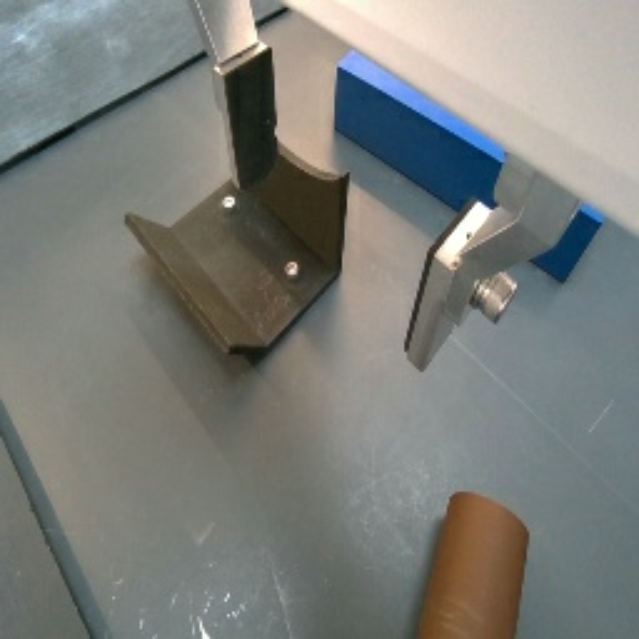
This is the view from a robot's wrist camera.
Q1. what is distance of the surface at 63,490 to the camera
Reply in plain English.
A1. The camera is separated from the surface at 63,490 by 9.0 inches.

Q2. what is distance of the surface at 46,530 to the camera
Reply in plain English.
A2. The camera is separated from the surface at 46,530 by 8.7 inches.

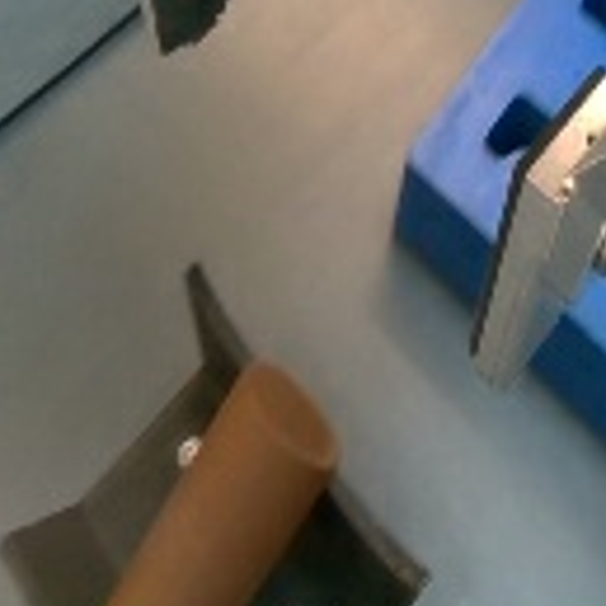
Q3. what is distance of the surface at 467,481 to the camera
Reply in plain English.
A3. The camera is separated from the surface at 467,481 by 12.8 inches.

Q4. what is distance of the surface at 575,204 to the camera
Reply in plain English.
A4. The camera is separated from the surface at 575,204 by 4.2 inches.

